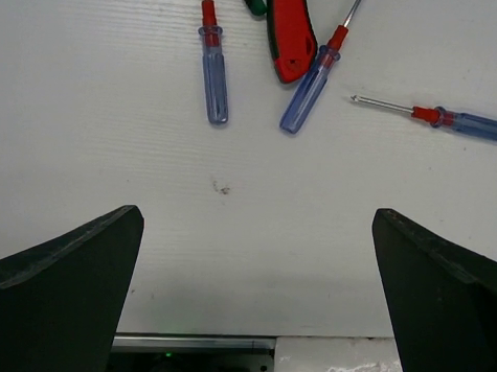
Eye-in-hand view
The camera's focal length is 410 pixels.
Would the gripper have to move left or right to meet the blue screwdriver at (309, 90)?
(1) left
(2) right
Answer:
2
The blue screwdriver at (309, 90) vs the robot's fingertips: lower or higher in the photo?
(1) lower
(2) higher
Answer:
2
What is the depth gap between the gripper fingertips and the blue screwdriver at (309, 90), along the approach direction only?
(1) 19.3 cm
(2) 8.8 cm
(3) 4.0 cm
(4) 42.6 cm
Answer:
1
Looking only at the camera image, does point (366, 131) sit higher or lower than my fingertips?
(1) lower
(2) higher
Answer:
2
